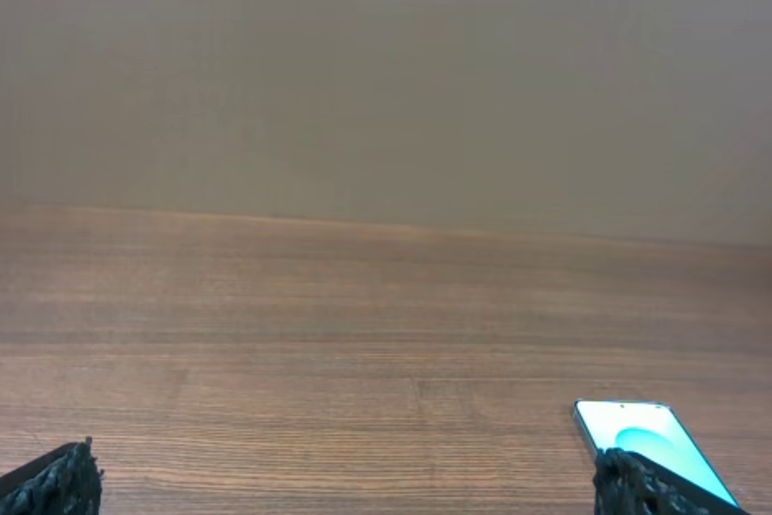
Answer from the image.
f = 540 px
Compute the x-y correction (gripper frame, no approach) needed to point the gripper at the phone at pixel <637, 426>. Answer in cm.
18.8 centimetres right, 16.8 centimetres down
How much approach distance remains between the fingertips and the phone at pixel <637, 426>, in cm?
roughly 20.7 centimetres
